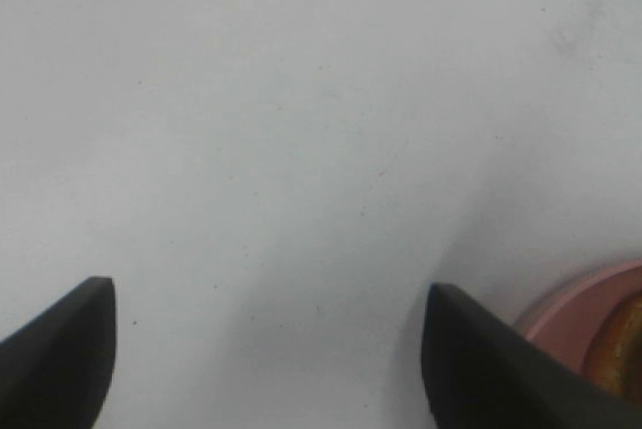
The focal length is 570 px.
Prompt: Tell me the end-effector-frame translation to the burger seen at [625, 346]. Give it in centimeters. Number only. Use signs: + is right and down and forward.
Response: [15.1, 8.6, 10.0]

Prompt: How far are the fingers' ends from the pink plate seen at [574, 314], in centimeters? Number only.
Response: 19.7

